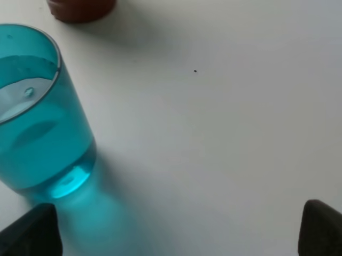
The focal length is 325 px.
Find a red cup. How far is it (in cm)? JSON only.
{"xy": [81, 8], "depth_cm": 30.6}
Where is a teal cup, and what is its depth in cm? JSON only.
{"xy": [38, 117], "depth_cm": 15.2}
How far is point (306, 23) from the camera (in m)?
0.312
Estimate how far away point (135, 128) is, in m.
0.253
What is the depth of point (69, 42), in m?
0.306
